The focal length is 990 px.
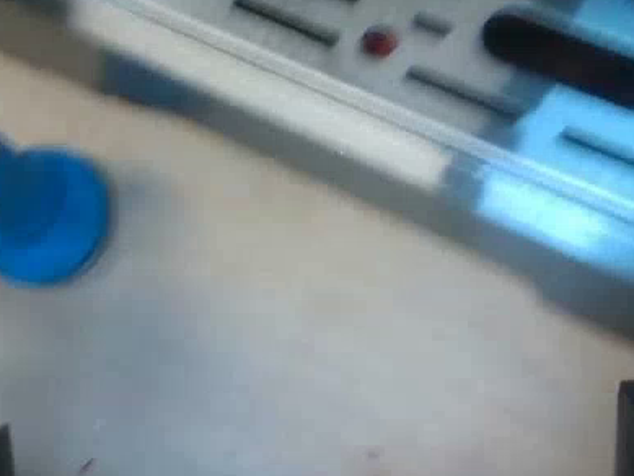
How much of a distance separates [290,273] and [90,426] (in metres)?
0.09

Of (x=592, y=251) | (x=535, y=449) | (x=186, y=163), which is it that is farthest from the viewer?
(x=186, y=163)

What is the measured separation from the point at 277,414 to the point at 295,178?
3.33 inches

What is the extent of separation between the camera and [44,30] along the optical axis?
33.9 cm

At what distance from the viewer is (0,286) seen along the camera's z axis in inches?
14.26

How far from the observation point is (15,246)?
1.139 feet

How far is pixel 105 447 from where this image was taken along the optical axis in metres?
0.34

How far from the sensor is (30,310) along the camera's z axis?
14.10 inches

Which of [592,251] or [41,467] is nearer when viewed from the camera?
[592,251]

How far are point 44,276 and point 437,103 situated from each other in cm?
15.2

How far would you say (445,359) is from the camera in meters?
0.33

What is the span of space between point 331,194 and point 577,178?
0.10 meters

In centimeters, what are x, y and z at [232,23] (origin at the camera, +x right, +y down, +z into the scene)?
(-2.7, -6.7, 31.4)

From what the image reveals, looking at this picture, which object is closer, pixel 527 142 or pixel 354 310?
pixel 527 142

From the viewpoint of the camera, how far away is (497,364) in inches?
12.95

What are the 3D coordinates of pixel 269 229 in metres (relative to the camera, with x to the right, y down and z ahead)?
(-0.017, -0.003, 0.354)

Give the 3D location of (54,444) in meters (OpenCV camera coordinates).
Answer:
(-0.091, 0.072, 0.343)

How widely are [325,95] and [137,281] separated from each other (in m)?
0.10

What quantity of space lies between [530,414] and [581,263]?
0.205 feet

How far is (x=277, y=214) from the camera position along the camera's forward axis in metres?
0.35

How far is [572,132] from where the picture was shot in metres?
0.29

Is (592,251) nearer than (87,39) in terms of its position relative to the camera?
Yes

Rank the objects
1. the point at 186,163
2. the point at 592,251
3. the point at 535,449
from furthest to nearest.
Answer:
1. the point at 186,163
2. the point at 535,449
3. the point at 592,251
